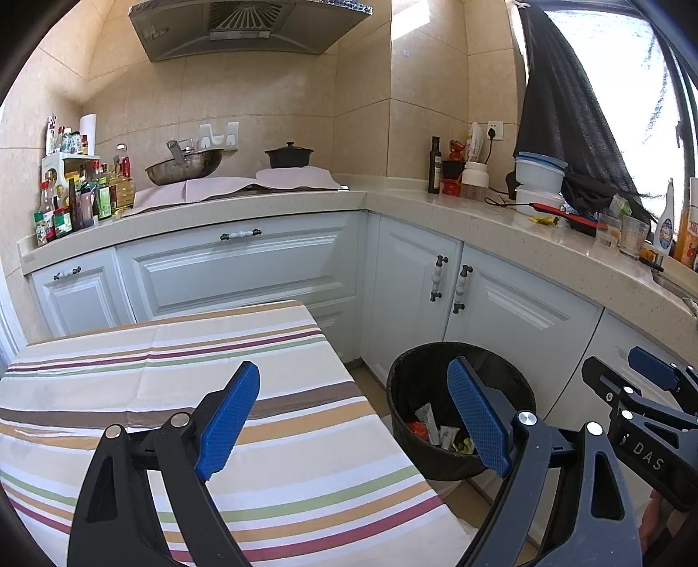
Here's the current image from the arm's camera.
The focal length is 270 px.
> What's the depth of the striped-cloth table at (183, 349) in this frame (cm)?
It's about 35.8 cm away.
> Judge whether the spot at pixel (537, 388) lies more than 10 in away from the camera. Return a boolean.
True
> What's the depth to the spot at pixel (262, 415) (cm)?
The camera is 26.7 cm from the spot at pixel (262, 415).
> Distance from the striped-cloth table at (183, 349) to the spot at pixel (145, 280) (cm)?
It's about 43.7 cm.
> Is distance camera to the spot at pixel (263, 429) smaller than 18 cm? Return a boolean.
False
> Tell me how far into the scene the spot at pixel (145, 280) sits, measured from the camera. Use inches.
The depth is 23.9 in.
